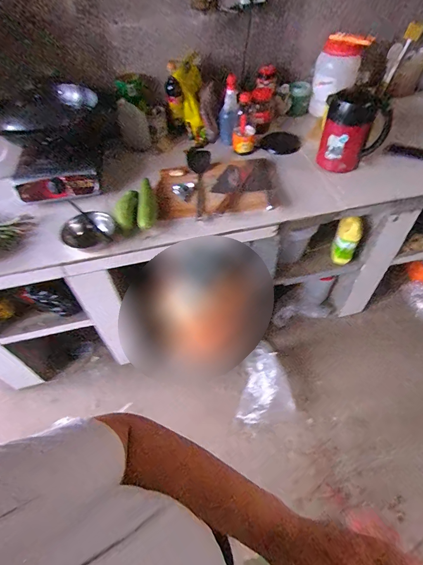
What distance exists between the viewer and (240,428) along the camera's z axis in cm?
138.6

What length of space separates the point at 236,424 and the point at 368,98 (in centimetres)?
133.8

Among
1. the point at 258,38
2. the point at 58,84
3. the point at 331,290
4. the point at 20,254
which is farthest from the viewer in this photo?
the point at 331,290

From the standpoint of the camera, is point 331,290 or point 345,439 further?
point 331,290

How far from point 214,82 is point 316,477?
1.612 meters

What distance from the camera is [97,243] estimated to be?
0.993 metres

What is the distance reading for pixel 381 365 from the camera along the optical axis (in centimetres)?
144.1

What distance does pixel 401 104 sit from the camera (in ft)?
4.998

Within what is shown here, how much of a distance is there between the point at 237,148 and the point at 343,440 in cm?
128.3

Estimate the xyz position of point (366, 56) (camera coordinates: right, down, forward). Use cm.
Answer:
(64.1, -93.1, 130.4)

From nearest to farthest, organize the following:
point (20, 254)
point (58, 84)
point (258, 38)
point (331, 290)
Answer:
point (20, 254) < point (58, 84) < point (258, 38) < point (331, 290)

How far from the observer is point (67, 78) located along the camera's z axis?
117.9 centimetres

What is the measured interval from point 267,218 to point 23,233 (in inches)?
32.28

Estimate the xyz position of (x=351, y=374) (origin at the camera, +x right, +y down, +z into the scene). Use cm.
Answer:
(64.6, 42.3, 145.8)

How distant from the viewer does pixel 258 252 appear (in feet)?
3.764

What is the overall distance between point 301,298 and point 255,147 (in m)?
0.753

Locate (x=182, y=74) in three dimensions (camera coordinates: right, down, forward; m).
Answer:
(-0.111, -0.802, 1.217)

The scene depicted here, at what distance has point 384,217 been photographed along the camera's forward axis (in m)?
1.163

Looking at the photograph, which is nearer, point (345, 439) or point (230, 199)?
point (230, 199)

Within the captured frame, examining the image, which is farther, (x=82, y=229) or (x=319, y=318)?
(x=319, y=318)

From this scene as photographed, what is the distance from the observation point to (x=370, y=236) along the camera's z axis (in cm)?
123.6

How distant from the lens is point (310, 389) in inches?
58.75

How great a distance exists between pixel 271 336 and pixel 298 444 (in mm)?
516
